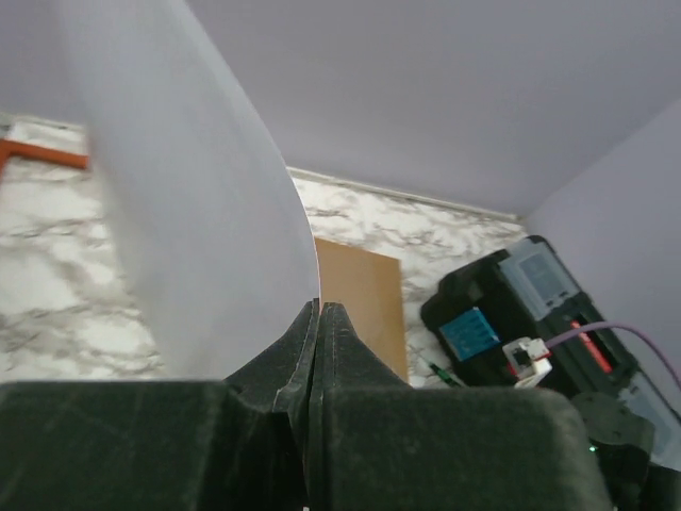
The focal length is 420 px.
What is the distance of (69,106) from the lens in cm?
67.5

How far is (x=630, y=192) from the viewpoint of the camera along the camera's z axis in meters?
0.88

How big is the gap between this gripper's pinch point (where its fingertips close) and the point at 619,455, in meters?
0.36

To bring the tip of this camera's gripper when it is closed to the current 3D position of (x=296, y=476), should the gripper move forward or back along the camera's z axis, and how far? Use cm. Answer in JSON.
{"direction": "back", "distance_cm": 8.5}

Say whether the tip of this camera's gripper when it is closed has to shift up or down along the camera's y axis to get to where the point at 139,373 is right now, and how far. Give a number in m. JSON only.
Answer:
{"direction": "down", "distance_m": 0.132}

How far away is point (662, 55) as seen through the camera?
0.71 metres

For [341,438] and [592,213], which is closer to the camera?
[341,438]

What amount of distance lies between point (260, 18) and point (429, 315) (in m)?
0.55

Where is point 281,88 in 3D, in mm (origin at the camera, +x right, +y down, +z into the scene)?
(-103, -284, 688)

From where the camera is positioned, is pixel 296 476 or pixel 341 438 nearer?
pixel 341 438

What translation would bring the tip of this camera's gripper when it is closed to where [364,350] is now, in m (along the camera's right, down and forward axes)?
(0.011, 0.002, -0.052)

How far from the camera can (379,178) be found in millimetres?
918

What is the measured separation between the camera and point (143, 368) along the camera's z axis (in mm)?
559

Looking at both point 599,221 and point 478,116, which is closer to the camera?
point 478,116

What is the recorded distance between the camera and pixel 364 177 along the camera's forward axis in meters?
0.91

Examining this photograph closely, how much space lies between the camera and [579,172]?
3.215 ft

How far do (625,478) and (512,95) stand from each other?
24.67 inches

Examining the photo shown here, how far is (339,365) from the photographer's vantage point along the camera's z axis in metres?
0.09

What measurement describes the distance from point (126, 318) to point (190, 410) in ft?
2.05

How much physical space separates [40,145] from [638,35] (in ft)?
3.22

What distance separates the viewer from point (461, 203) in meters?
1.03

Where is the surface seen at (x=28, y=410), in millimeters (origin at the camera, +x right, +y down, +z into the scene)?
(-25, 12, 32)

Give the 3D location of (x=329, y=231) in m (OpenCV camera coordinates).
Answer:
(-0.027, -0.056, 0.811)

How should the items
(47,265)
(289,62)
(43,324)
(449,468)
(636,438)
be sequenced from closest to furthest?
1. (449,468)
2. (636,438)
3. (43,324)
4. (47,265)
5. (289,62)

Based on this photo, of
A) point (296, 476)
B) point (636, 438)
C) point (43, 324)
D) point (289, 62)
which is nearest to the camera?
point (296, 476)

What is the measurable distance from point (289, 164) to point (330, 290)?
28.4 cm

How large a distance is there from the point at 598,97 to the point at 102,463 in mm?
954
